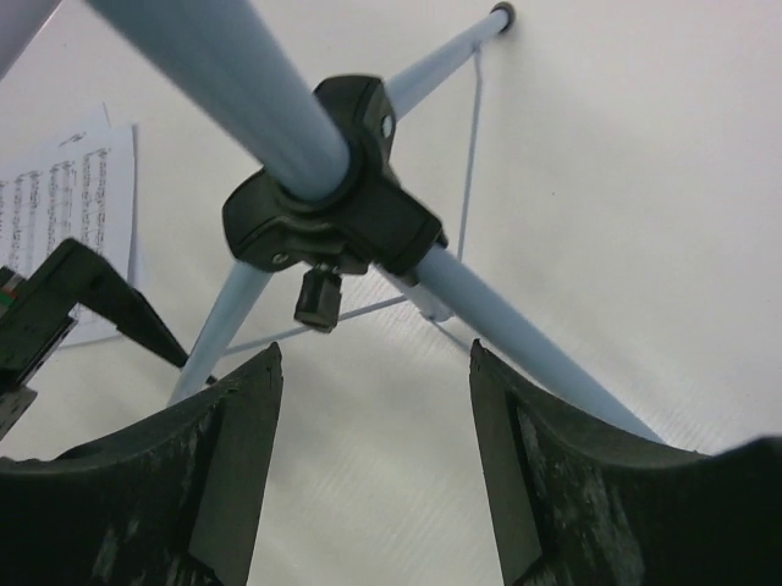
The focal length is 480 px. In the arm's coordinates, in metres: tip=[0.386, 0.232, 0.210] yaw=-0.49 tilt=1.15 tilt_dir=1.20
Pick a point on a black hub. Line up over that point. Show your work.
Black hub: pixel (330, 220)
Going straight down, the gripper lands at: (456, 393)
Gap right in the picture ~ -0.005 m
Gap up in the picture ~ 0.035 m
Picture right, in the arm's axes = (cos(yaw), sin(yaw)) = (cos(-0.49), sin(-0.49)) = (0.882, -0.471)
Picture up, in the arm's axes = (-sin(yaw), cos(yaw)) = (0.471, 0.882)
Move = gap right * picture right + gap up * picture up = -0.005 * (0.882, -0.471) + 0.035 * (0.471, 0.882) = (0.012, 0.033) m
New position = tip + move = (0.386, 0.232) + (0.012, 0.033) = (0.398, 0.265) m
Distance to move = sqrt(0.012**2 + 0.033**2) = 0.035 m
Lined up to begin with (within 0.02 m)? 0.035 >= 0.02, so no
